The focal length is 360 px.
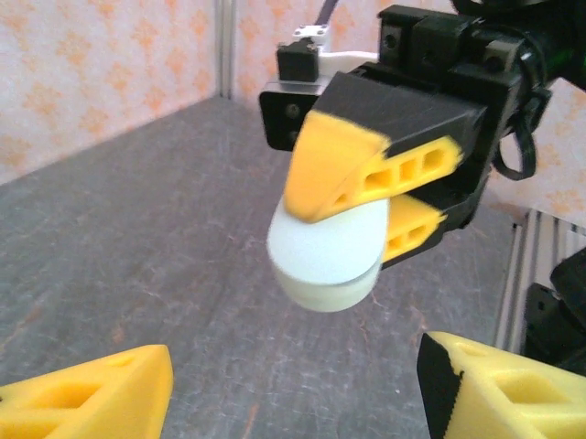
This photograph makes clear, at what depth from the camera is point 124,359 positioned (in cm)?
7.7

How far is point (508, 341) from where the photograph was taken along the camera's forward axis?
17.65 inches

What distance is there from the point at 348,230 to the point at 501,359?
0.200 ft

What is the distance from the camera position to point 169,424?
332mm

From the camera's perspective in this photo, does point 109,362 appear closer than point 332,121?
Yes

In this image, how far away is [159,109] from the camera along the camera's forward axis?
0.772 metres

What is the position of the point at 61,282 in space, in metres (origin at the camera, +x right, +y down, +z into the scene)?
(-0.274, 0.075, 0.431)

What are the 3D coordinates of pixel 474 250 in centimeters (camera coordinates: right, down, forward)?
(29.6, 4.7, 57.0)

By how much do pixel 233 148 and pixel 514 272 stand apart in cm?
53.0

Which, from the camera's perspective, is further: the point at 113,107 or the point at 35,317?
the point at 113,107

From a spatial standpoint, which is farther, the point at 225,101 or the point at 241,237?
the point at 225,101

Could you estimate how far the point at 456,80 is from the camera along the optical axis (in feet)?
0.451

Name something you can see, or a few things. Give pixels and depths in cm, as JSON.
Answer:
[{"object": "mint charging case", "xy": [325, 261], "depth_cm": 11.6}]

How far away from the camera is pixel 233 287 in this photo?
458mm

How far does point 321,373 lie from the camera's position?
387mm

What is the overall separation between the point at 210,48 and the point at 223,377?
0.727 m

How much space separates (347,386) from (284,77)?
31.9cm

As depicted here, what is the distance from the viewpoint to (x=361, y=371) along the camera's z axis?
394 millimetres
